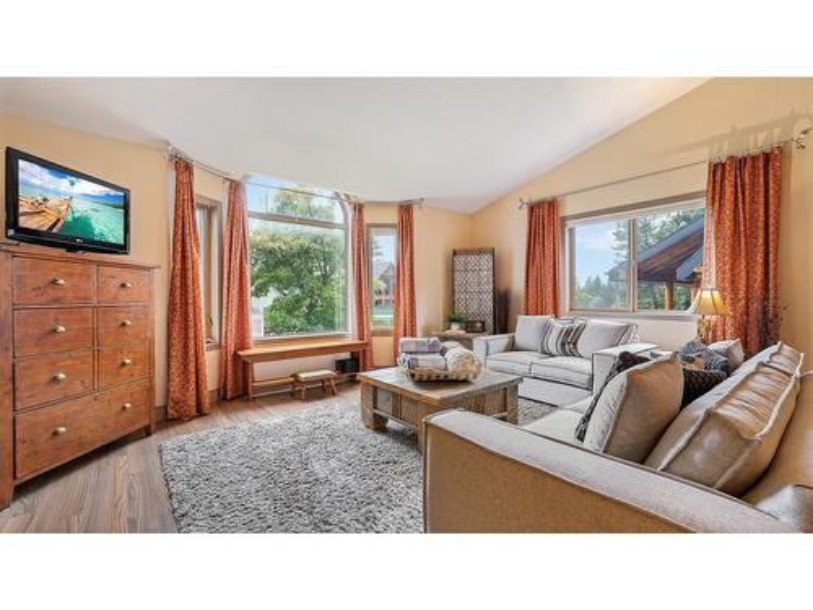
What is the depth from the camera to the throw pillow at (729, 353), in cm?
194.1
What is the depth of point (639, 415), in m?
1.004
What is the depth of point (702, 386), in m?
1.285
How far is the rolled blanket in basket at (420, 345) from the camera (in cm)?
297.4
